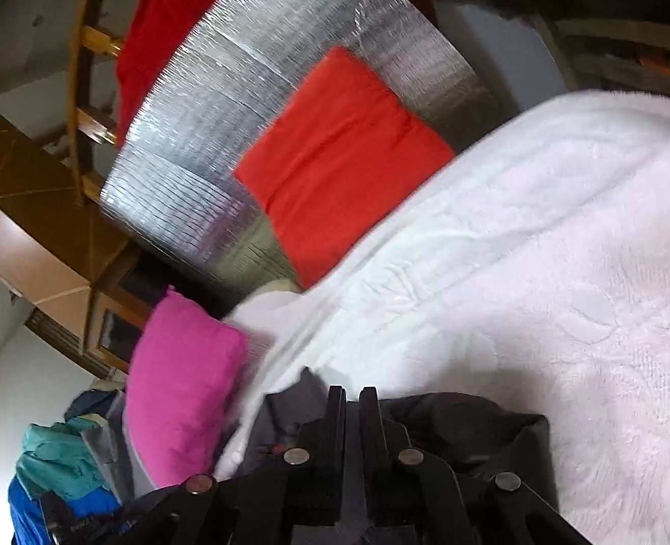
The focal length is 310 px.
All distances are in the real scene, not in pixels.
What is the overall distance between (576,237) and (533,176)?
0.114 meters

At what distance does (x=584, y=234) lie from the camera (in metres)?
0.202

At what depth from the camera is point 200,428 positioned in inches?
15.67

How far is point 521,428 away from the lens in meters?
0.132

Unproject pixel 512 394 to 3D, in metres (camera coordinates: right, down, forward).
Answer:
(0.122, 0.081, 0.180)

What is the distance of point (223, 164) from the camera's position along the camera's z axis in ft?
2.499

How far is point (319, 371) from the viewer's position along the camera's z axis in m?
0.371

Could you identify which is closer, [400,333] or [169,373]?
[400,333]

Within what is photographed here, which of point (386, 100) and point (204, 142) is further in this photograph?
point (204, 142)

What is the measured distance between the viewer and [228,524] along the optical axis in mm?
56

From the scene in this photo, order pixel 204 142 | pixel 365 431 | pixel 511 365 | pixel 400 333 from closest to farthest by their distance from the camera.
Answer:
pixel 365 431, pixel 511 365, pixel 400 333, pixel 204 142

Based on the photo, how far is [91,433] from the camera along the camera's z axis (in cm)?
63.7

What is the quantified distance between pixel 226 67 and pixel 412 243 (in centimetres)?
61.3

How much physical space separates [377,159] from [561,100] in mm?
333

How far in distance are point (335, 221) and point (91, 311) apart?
0.836 meters

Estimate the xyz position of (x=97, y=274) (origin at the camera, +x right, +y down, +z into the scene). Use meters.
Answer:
(-0.733, -0.020, 0.776)

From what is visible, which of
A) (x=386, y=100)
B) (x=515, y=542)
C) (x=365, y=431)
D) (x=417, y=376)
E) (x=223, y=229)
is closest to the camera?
(x=515, y=542)

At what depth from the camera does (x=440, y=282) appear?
30.9cm

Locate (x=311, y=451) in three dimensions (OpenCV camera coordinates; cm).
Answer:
(-0.7, 5.0, 7.9)

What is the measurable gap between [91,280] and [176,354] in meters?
0.572

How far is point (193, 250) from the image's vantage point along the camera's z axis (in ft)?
3.021

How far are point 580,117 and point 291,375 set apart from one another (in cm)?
51.9

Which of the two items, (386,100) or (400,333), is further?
(386,100)
